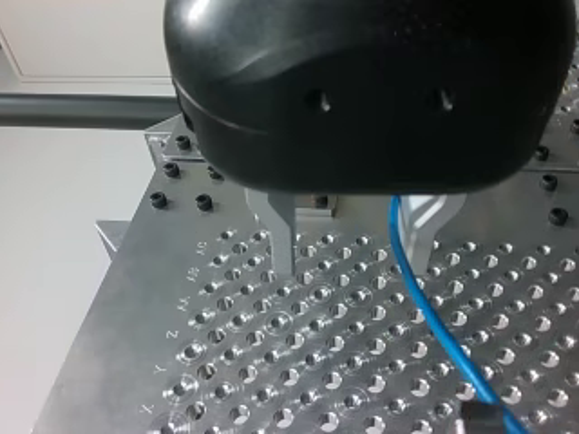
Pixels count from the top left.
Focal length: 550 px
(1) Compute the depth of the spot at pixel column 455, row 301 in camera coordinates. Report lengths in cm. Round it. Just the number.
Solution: 28
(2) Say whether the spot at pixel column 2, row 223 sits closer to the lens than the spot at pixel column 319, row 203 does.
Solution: no
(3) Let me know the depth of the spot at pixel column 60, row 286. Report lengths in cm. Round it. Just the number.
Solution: 132
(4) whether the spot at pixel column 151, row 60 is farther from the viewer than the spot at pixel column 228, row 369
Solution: yes
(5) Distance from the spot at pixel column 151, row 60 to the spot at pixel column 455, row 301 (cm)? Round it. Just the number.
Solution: 160
